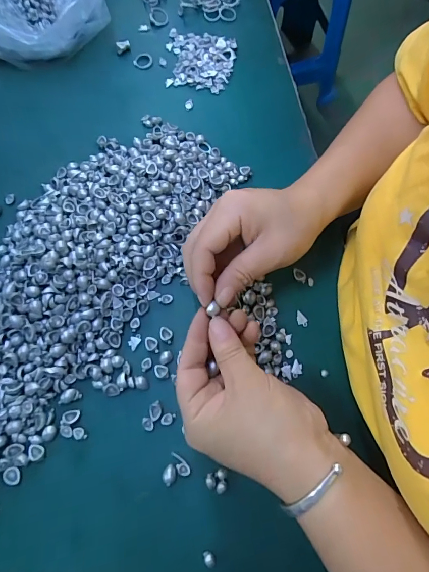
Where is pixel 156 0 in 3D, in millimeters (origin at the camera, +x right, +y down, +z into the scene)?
(-73, -364, 423)

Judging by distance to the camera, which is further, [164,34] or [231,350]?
[164,34]

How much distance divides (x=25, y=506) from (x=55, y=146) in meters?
0.315

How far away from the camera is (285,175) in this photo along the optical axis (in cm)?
36.4

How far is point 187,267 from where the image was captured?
26.7 centimetres

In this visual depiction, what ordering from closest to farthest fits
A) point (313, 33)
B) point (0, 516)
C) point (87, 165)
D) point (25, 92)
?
1. point (0, 516)
2. point (87, 165)
3. point (25, 92)
4. point (313, 33)

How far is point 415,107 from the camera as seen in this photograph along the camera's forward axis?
0.281m

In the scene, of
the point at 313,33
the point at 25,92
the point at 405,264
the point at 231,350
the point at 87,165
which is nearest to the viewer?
the point at 405,264

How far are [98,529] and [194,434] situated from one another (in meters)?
0.117

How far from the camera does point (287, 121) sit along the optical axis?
38.0cm

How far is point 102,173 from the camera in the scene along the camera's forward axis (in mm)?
352

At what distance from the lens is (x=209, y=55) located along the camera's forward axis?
0.400m

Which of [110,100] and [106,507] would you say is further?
[110,100]

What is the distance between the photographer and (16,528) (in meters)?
0.290

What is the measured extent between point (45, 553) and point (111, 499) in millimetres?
51

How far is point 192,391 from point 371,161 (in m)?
0.213

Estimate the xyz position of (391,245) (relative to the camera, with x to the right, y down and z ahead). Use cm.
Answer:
(11.3, -2.8, 23.1)

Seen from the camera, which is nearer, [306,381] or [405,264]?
[405,264]

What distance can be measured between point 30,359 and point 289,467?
0.210 meters

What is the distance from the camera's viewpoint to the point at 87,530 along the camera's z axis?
0.953ft

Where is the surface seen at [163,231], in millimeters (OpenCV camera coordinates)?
(-47, -54, 343)

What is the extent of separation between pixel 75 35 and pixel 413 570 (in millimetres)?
533

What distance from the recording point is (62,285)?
1.019ft
